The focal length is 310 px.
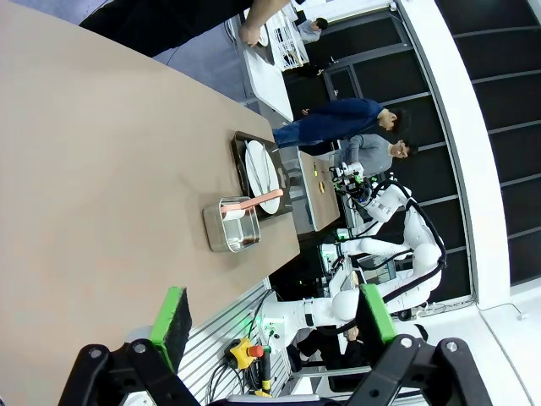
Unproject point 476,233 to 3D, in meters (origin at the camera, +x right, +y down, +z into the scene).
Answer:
(3.030, 0.367, 3.788)

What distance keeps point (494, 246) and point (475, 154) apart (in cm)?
139.0

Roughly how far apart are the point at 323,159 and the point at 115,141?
100.27 inches

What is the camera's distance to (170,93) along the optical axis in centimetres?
66.5

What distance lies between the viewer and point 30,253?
303 mm

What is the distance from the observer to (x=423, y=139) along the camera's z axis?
167.65 inches

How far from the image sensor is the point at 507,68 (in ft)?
11.061

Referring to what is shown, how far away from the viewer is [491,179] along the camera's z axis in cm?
364.7

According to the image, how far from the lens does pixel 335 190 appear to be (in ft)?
10.618

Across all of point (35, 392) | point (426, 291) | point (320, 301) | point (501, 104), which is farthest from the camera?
point (501, 104)

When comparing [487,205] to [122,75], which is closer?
[122,75]

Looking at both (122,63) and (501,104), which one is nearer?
(122,63)

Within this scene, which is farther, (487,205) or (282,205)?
(487,205)

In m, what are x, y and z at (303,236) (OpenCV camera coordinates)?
(0.243, 0.206, 2.212)

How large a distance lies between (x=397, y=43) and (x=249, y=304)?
4.789 meters

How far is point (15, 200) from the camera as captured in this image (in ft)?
0.965

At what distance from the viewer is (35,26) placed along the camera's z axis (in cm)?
32.4

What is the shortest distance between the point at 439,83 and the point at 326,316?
4.269 meters

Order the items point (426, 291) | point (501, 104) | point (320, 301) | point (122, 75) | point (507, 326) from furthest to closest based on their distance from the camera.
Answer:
point (501, 104)
point (507, 326)
point (320, 301)
point (426, 291)
point (122, 75)

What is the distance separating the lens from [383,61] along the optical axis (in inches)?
170.32

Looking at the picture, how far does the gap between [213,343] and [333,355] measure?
1817 millimetres

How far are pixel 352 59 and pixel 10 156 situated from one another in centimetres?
514.8

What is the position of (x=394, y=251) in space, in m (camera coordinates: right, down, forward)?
(0.877, 0.306, 2.026)
